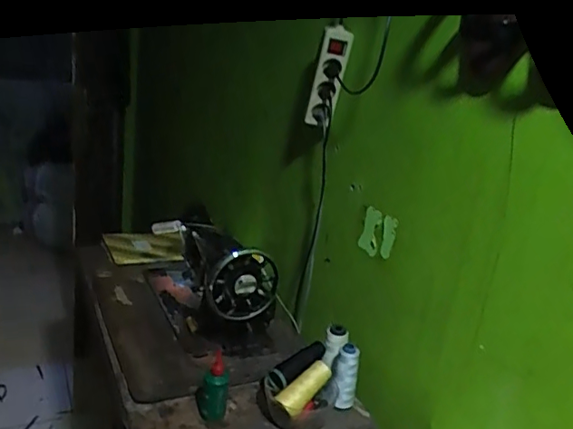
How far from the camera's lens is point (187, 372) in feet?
3.017

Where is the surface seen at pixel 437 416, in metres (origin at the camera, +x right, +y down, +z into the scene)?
(0.234, 0.314, 0.816)

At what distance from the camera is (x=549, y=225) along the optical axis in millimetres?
620

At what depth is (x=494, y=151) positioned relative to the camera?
0.692m

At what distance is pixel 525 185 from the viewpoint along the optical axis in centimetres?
63.6

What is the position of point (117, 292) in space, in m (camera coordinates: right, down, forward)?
(-0.354, 0.164, 1.101)

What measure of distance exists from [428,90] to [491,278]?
28.2 cm

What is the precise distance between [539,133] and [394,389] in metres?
0.507

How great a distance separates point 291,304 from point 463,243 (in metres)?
0.529

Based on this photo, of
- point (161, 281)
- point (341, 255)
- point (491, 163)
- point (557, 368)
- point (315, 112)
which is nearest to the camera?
point (557, 368)

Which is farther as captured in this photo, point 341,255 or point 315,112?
point 341,255

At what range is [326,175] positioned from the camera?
988 millimetres

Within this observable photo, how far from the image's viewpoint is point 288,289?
118.1 cm

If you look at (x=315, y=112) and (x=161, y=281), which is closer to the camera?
(x=315, y=112)

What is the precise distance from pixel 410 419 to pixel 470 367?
6.70 inches

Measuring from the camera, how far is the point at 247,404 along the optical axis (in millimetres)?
889

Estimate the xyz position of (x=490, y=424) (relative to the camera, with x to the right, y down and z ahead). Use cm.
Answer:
(28.1, 28.9, 72.6)

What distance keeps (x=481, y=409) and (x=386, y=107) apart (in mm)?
473

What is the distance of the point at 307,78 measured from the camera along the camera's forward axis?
109.7cm

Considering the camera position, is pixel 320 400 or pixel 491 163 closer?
pixel 491 163

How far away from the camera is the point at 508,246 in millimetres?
675

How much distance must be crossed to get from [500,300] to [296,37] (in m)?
0.569

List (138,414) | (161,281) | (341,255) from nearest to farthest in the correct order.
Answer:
(138,414) → (341,255) → (161,281)
